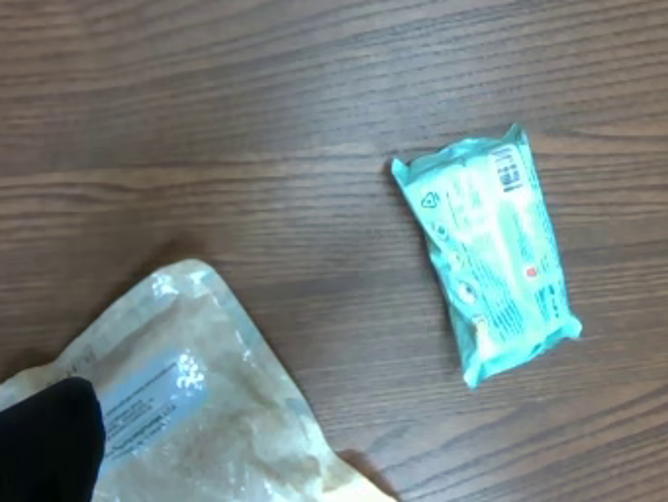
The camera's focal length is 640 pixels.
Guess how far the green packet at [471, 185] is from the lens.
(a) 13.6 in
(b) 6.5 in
a
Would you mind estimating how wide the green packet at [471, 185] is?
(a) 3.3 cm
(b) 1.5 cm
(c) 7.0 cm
c
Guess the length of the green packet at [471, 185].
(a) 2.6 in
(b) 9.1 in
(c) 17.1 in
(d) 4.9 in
d
